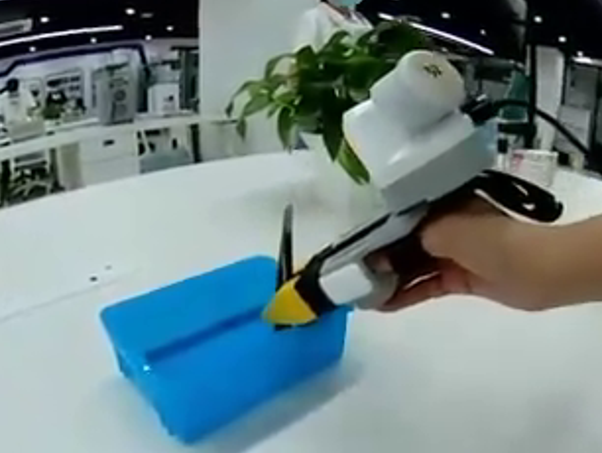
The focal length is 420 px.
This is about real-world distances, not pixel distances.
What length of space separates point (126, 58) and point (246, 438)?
5.29m

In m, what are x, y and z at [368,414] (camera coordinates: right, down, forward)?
(0.048, 0.130, 0.264)

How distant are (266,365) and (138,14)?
537.9 cm

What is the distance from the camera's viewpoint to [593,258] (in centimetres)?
17.6

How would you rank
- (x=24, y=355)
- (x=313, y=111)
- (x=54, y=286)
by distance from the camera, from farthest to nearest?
(x=313, y=111)
(x=54, y=286)
(x=24, y=355)

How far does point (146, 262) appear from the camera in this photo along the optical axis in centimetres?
49.8

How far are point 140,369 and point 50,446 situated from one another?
97mm

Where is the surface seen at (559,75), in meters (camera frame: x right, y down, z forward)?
(3.615, -2.272, 4.791)

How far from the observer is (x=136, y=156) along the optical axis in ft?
8.25

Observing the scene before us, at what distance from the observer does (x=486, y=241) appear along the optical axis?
20.3cm

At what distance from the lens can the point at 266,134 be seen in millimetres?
2524

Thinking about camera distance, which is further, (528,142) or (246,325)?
(528,142)

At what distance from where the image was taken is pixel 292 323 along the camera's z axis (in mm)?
272

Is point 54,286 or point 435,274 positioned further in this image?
point 54,286

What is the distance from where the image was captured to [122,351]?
0.816ft

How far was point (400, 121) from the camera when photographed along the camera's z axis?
205mm

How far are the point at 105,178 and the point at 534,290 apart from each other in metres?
2.64

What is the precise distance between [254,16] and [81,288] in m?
3.00

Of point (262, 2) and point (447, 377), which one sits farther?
point (262, 2)

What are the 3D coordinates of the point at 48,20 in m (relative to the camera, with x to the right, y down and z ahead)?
(-2.968, -2.596, 3.862)

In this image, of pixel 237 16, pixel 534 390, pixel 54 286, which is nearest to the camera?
pixel 534 390

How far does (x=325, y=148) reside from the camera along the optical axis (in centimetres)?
65.3

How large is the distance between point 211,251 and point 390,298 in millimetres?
323
